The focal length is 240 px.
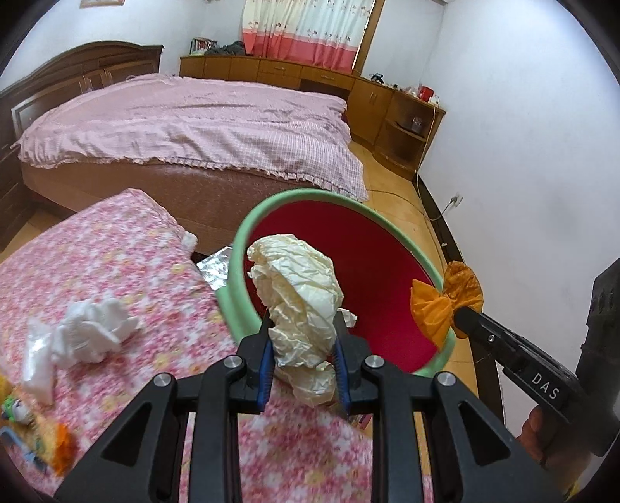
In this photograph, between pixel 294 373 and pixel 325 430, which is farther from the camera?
pixel 325 430

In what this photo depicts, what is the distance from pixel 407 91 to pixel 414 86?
0.986 ft

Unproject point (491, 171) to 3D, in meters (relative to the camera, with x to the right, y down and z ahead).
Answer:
(1.050, -0.485, 0.993)

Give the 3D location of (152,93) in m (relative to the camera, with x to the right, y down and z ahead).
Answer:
(-1.060, -1.119, 1.087)

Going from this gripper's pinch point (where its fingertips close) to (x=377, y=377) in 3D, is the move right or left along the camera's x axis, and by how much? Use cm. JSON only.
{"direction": "right", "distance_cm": 2.3}

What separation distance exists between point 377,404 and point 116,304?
165 mm

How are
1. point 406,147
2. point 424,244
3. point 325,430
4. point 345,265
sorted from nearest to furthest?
point 325,430, point 345,265, point 424,244, point 406,147

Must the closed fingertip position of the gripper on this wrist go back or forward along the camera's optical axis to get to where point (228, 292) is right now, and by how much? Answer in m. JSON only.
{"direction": "forward", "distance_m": 0.055}

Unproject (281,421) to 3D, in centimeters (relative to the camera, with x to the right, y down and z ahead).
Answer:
(-1.7, 11.3, 13.4)

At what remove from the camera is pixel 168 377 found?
0.206ft

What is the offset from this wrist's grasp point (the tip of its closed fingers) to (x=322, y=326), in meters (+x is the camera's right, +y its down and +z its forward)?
(0.006, -0.007, -0.038)

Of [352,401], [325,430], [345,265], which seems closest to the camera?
[352,401]

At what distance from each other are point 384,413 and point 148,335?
0.176 meters

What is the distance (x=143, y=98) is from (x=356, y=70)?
2.473 meters

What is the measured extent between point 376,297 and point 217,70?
10.401 feet

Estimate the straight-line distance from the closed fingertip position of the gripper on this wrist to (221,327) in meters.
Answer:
0.082

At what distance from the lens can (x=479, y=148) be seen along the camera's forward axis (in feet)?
3.608

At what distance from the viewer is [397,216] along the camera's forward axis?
1528 mm

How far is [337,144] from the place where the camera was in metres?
0.653

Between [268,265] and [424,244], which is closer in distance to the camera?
[268,265]

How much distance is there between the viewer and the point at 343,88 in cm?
220.0

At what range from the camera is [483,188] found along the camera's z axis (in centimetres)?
106.1

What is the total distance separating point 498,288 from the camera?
84.4cm

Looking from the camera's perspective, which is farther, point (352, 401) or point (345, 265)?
point (345, 265)

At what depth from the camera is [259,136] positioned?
1.965 ft

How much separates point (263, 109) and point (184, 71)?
256.0 cm

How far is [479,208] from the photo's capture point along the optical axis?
1082 millimetres
